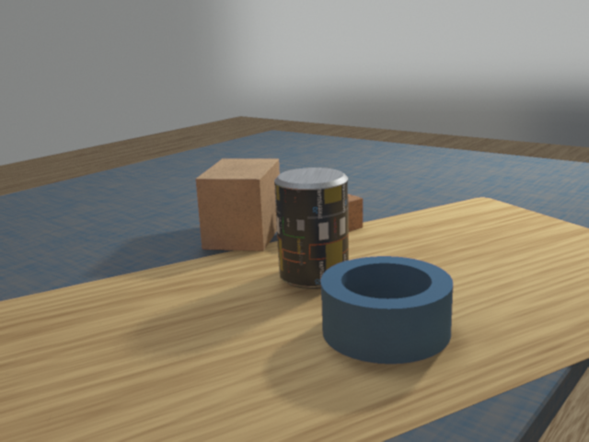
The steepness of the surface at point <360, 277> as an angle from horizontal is 90°.
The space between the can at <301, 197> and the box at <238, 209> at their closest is 6 cm.
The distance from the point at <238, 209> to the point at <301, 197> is 15 cm.
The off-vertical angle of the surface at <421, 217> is 90°.
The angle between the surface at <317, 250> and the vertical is 0°.
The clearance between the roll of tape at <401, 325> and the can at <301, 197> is 5 cm.
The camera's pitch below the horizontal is 18°.
